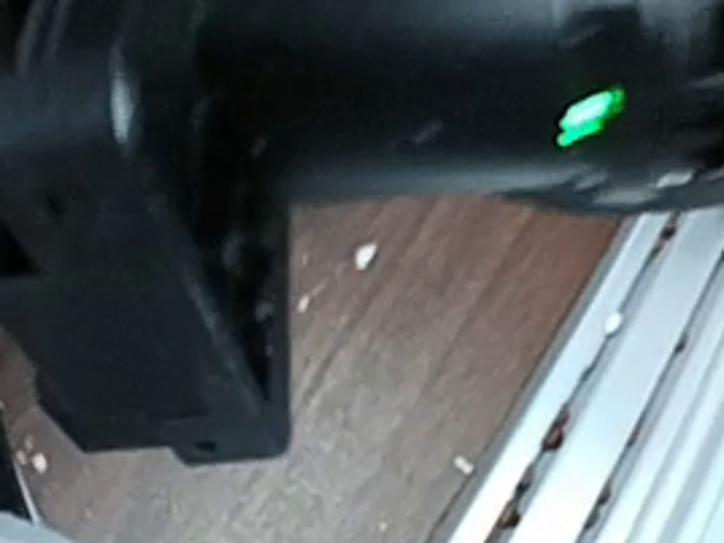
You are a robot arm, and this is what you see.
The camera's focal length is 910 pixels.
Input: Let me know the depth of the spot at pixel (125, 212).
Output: 6.4 cm
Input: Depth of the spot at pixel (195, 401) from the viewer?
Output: 9.0 cm
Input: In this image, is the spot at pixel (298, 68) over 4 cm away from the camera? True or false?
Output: True
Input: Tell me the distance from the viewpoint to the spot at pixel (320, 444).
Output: 24.7 cm
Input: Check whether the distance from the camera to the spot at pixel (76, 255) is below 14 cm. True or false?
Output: True
